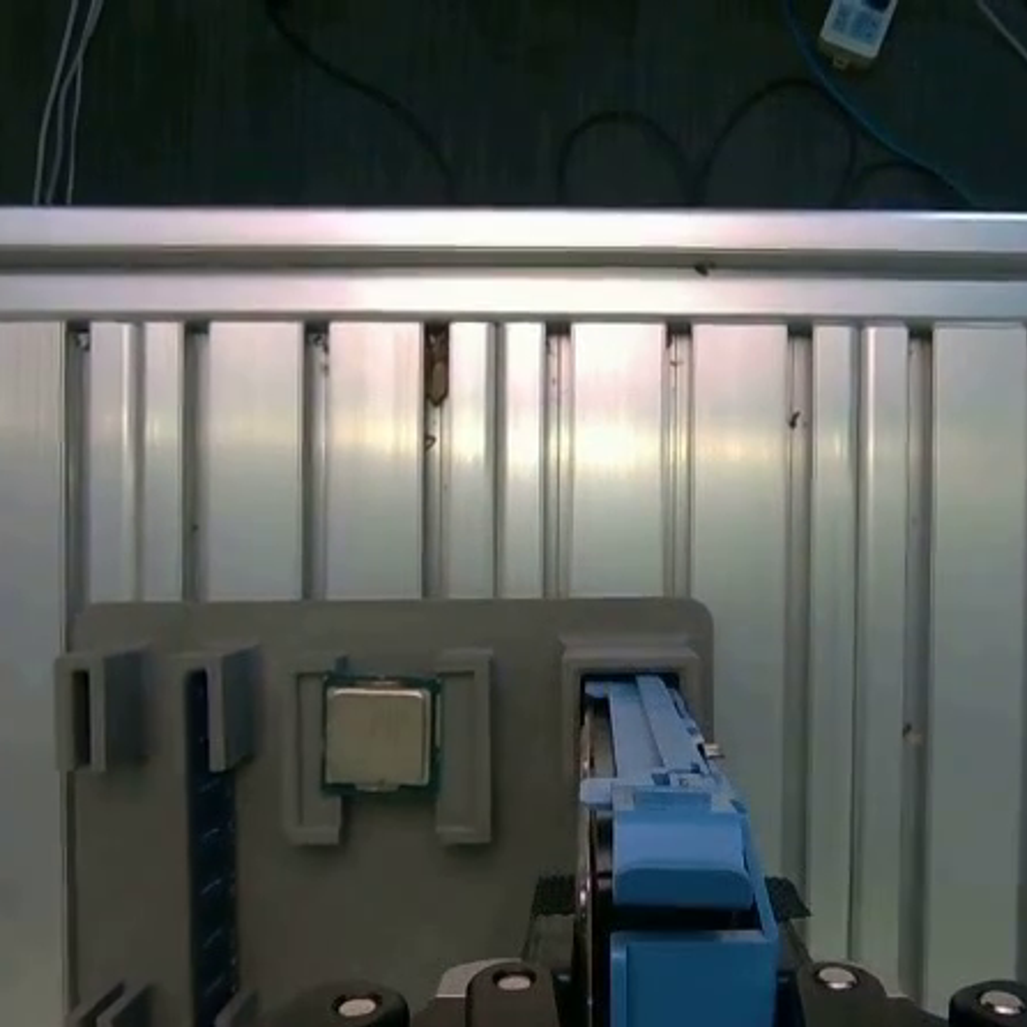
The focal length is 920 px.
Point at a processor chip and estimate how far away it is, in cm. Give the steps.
Position in the image: (378, 738)
Edge pixels: (378, 682), (378, 790)
Size in pixels = 790 - 682 = 108 px
True size ≈ 3.4 cm
Depth = focal length * true size / size in pixels = 920 * 3.4 / 108 = 29.0 cm
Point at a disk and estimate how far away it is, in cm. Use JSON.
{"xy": [662, 841], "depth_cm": 12.5}
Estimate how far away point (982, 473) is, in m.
0.304
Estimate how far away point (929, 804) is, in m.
0.305
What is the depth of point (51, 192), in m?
1.142
